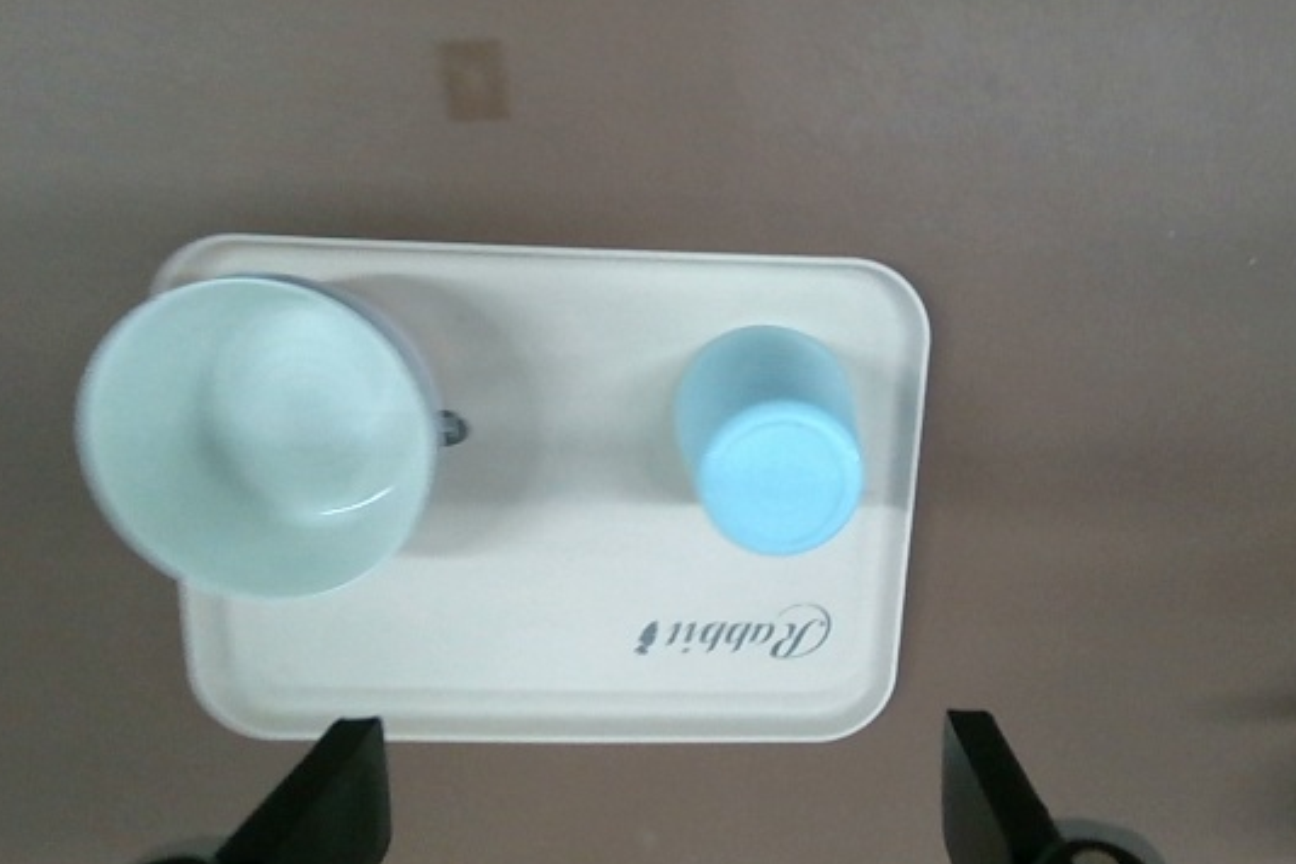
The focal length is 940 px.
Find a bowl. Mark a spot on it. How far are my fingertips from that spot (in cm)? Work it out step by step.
Where the fingertips would meet: pixel (669, 732), depth ≈ 16.4 cm
Bowl: pixel (258, 430), depth ≈ 37.1 cm
Forward = object depth − fingertip depth = 37.1 − 16.4 = 20.7 cm
Right of the fingertips ≈ -17.6 cm
Down from the fingertips ≈ -4.1 cm
Distance = √(forward² + right² + down²) = √(20.7² + (-17.6)² + (-4.1)²) = 27.5 cm
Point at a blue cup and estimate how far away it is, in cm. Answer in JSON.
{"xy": [772, 447], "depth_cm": 30.4}
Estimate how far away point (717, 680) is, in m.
0.427
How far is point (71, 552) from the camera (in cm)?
39.5
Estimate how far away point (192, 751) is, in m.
0.421
